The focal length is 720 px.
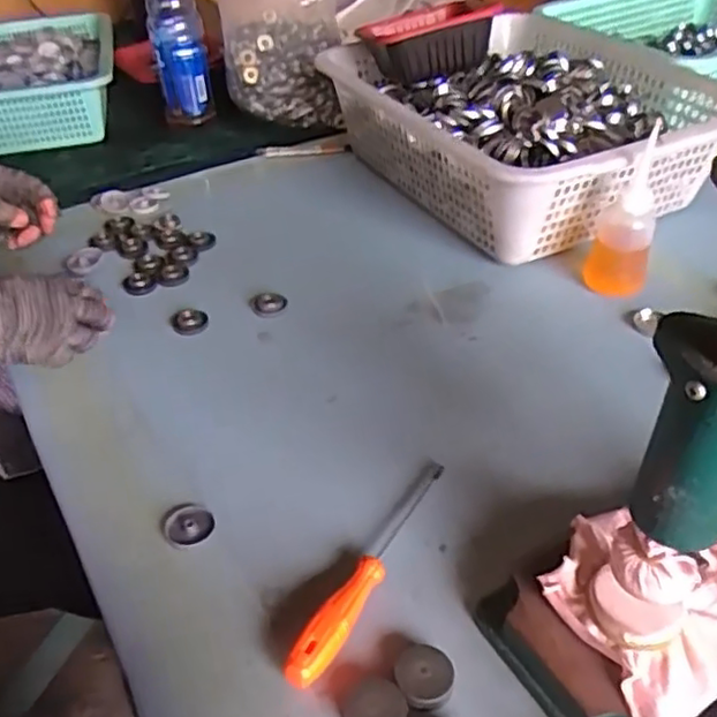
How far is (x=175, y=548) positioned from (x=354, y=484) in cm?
13.0

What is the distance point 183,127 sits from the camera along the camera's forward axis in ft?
3.403

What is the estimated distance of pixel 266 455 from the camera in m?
0.543

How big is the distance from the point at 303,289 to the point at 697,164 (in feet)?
1.408

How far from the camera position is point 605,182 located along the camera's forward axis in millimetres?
691

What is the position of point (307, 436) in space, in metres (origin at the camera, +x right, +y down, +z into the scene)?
(-0.040, 0.061, 0.561)

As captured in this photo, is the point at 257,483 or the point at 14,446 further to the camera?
the point at 14,446

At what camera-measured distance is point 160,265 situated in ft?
2.517

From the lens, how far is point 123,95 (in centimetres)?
108.1

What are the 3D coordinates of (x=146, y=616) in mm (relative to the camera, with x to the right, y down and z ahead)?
(-131, 160, 443)

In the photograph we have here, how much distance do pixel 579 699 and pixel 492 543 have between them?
0.127 metres

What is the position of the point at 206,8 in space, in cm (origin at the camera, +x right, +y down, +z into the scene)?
(-27.0, -62.0, 130.3)

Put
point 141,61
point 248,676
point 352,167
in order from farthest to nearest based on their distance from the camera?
point 141,61, point 352,167, point 248,676

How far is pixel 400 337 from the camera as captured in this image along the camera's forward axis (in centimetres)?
66.3

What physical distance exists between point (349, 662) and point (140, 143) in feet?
2.812

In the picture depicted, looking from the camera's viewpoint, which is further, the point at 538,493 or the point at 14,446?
the point at 14,446

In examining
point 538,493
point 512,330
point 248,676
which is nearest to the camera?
point 248,676

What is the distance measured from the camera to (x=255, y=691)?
0.406 metres

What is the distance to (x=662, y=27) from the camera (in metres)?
1.185

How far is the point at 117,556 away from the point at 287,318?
0.958ft

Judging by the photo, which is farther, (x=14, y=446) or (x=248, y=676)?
(x=14, y=446)

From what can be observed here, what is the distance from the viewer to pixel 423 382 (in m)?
0.611

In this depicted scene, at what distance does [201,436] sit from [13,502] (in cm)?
27.8
